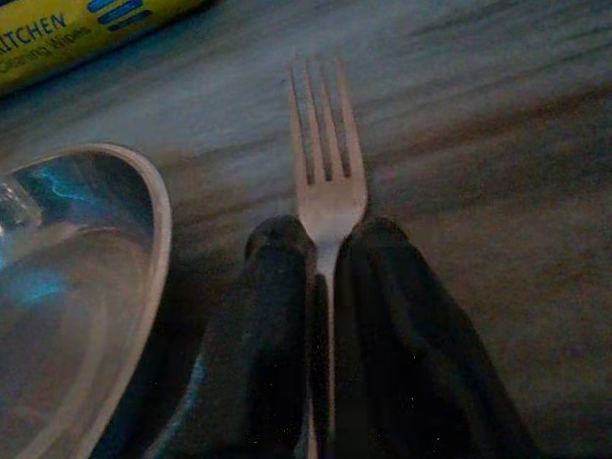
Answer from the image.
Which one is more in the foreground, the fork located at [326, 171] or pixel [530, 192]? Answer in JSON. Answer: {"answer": "pixel [530, 192]"}
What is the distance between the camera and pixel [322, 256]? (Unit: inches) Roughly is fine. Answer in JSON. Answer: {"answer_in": 4}
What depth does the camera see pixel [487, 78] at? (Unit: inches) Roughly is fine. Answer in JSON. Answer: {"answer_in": 5}
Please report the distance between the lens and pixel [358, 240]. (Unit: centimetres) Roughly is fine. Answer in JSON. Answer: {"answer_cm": 9}
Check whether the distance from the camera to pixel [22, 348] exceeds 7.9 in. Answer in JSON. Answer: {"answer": false}
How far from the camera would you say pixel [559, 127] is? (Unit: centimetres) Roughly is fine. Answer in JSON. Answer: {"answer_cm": 10}
